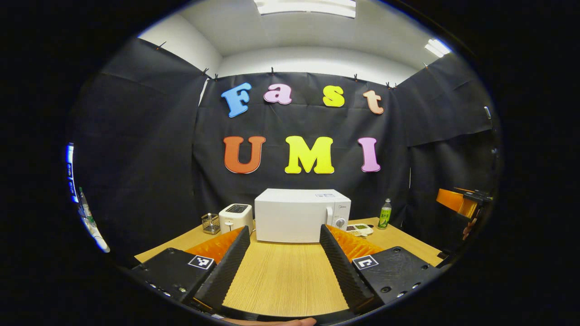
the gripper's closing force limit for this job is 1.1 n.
- How much farther off is pixel x=373, y=169 than the spot at x=329, y=216?
- 41.8 cm
- what is distance of the spot at x=281, y=272 to the camera
- 33.8 cm
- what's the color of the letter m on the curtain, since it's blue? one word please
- yellow
- The closed microwave at x=295, y=218 and pixel x=380, y=83: which of them is farther from the lens?
- pixel x=380, y=83
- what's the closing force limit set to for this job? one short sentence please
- the closing force limit is 1.1 n.
- closest to cam between the toaster at x=235, y=218 and pixel x=274, y=137?
- the toaster at x=235, y=218
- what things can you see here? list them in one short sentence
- there's a microwave, a toaster, a green bottle, a wooden table, colorful letters on a black curtain and two gripper fingers.
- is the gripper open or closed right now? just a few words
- it's open
